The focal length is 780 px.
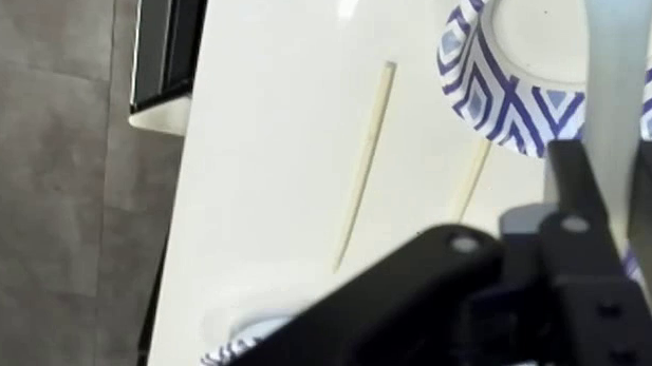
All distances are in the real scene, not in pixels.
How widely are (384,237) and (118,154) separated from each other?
150.6 centimetres

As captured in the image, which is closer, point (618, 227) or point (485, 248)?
point (485, 248)

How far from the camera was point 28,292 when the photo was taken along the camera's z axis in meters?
2.565

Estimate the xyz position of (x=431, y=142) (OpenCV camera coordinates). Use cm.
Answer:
(6.5, -2.5, 47.4)

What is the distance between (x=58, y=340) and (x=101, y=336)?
155mm

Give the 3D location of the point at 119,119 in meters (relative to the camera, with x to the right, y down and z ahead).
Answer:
(-0.457, -0.149, 1.866)

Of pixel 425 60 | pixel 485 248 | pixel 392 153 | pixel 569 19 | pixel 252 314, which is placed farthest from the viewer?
pixel 252 314

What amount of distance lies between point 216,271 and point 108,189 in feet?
5.067

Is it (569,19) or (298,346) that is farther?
(569,19)

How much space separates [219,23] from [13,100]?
1.564 metres

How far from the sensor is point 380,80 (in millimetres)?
437

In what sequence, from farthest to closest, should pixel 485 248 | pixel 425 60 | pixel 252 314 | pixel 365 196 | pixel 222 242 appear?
pixel 252 314
pixel 222 242
pixel 365 196
pixel 425 60
pixel 485 248

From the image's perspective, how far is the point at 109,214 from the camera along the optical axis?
2185 millimetres

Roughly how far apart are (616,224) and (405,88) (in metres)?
0.290

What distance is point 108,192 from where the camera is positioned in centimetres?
210.3

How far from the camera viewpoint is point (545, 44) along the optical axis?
40.2 cm

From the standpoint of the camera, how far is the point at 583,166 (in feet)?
0.488

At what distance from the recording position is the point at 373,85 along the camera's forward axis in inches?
17.37

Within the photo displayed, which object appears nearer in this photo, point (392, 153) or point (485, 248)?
point (485, 248)

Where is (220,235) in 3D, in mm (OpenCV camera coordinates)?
(-72, 36, 575)

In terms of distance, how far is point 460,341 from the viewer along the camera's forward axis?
121 millimetres

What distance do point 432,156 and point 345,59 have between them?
0.313 feet

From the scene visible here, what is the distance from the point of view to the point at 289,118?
0.470 meters
